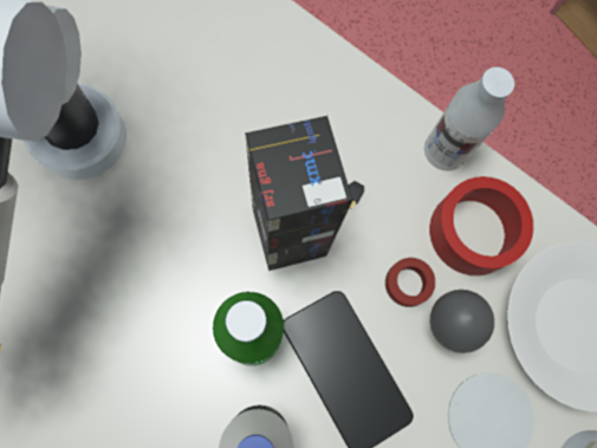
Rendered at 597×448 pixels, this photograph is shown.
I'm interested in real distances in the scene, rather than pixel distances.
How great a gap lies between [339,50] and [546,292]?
37.8 cm

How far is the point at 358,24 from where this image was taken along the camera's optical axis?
5.745 feet

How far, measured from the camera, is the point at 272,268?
0.60m

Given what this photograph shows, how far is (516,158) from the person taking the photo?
1658mm

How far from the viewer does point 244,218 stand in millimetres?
626

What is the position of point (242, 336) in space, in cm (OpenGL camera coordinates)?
(-4.3, -8.6, -42.9)

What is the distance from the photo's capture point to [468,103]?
1.758 feet

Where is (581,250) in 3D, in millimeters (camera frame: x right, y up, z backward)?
(321, -30, -617)

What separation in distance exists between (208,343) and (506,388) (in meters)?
0.32

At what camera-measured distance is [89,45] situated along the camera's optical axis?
67.3 centimetres

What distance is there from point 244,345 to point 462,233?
30.9cm

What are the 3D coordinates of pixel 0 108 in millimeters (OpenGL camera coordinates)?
(-153, 59, -298)

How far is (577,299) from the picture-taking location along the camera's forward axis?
0.62 metres

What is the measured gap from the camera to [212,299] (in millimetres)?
600

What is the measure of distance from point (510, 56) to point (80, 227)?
1548 millimetres

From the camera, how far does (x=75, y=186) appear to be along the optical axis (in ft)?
2.05
